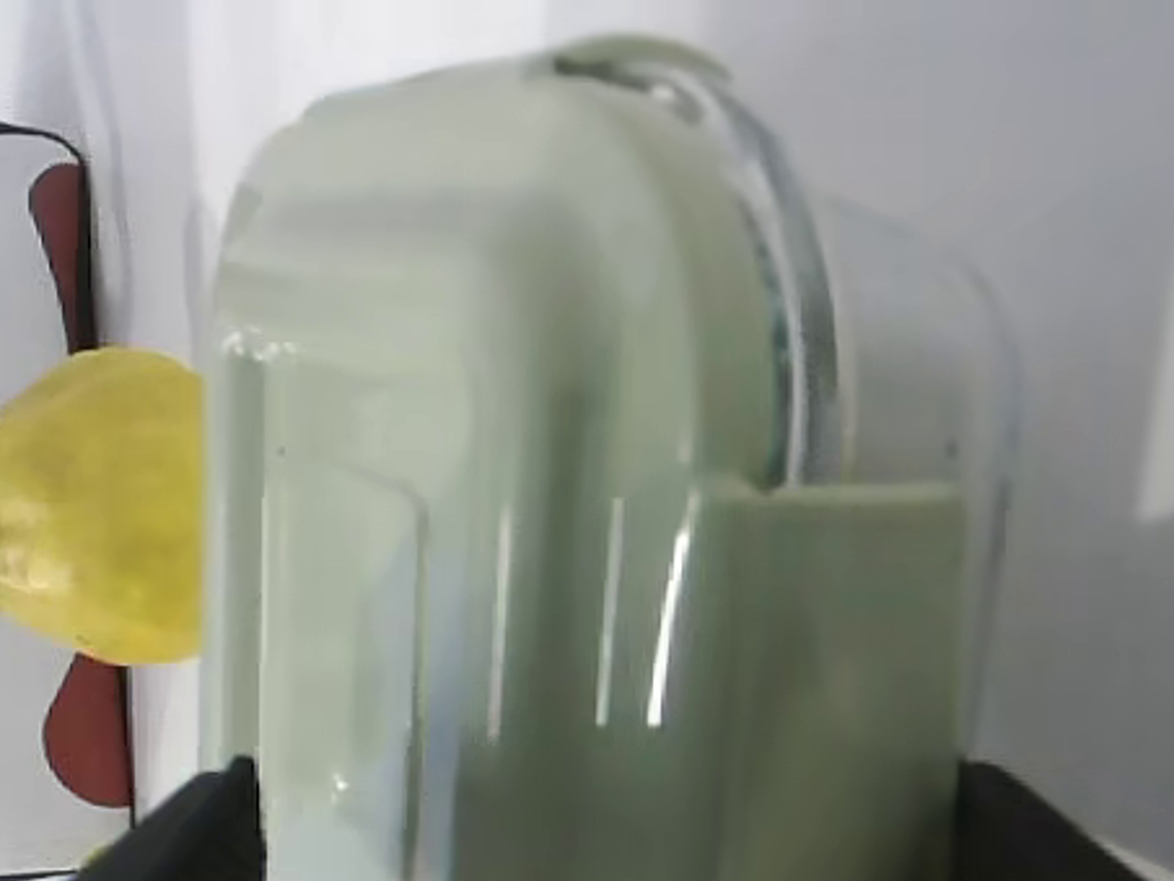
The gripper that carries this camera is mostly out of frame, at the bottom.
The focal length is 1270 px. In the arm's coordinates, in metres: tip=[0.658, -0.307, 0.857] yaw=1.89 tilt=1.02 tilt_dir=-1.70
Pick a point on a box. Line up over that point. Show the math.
Box: pixel (592, 651)
Where the gripper would land: (584, 840)
Error right in the picture: about 0.016 m
Error up in the picture: about 0.020 m
Picture right, in the arm's axes = (cos(yaw), sin(yaw)) = (cos(1.89), sin(1.89)) = (-0.314, 0.949)
Picture up, in the arm's axes = (-sin(yaw), cos(yaw)) = (-0.949, -0.314)
Move = error right * picture right + error up * picture up = 0.016 * (-0.314, 0.949) + 0.020 * (-0.949, -0.314) = (-0.024, 0.009) m
New position = tip + move = (0.658, -0.307) + (-0.024, 0.009) = (0.634, -0.298) m
Distance to move = sqrt((-0.024)^2 + 0.009^2) = 0.026 m
Lined up before moving (within 0.02 m)? 0.026 >= 0.02, so no
